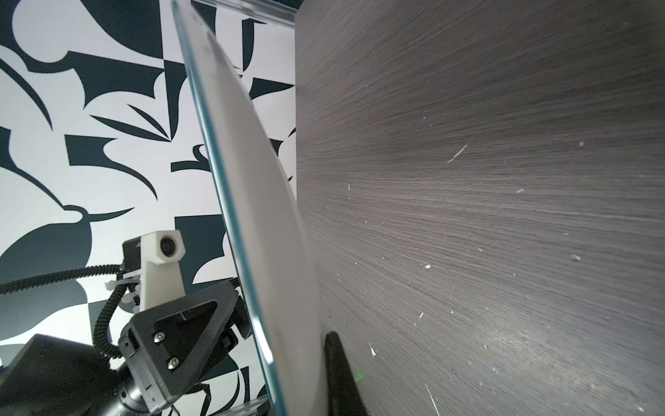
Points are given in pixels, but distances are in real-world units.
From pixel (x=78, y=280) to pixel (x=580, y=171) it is 77.4 centimetres.
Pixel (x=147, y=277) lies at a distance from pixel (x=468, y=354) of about 31.5 centimetres.
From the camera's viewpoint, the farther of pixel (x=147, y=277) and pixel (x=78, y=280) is pixel (x=78, y=280).
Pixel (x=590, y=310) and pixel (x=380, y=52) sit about 31.8 centimetres from each other.
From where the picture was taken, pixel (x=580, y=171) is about 15.3 centimetres away.
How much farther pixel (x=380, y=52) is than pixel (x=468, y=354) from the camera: 8.4 centimetres.
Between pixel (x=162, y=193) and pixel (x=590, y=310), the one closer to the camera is pixel (x=590, y=310).
